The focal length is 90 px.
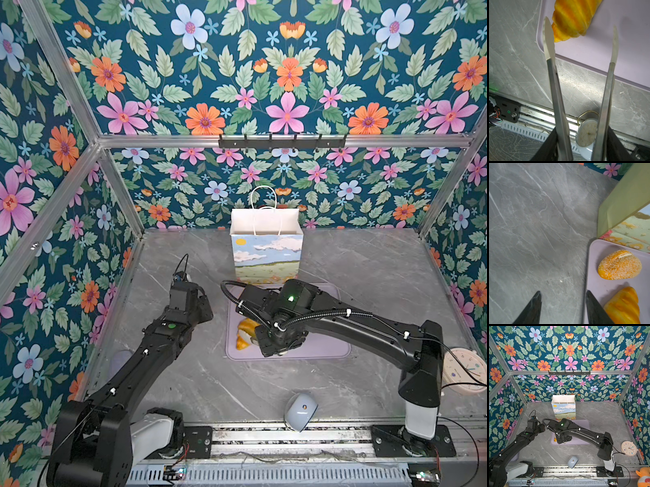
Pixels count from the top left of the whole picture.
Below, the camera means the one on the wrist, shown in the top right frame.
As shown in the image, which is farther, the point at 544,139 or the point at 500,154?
the point at 500,154

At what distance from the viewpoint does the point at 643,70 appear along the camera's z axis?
0.21 metres

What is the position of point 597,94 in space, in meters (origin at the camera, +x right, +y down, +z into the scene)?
(0.085, 0.039, 0.260)

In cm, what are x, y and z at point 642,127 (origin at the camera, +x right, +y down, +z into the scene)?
(23.6, 14.3, 26.7)

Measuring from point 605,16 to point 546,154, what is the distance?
0.24m

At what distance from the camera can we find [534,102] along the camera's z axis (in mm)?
308

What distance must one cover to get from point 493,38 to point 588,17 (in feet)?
0.82

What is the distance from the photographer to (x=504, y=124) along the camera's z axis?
350 millimetres

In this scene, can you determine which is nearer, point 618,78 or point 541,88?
point 618,78

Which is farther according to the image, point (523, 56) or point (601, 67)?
point (523, 56)

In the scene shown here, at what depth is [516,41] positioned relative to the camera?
0.25 meters

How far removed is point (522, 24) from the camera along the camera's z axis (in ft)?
0.78

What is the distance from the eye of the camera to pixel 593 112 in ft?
0.92

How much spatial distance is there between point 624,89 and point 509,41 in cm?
33.6

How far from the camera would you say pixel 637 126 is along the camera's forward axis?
269 mm

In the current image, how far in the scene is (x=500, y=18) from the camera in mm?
244

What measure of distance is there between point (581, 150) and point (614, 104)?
0.15 m
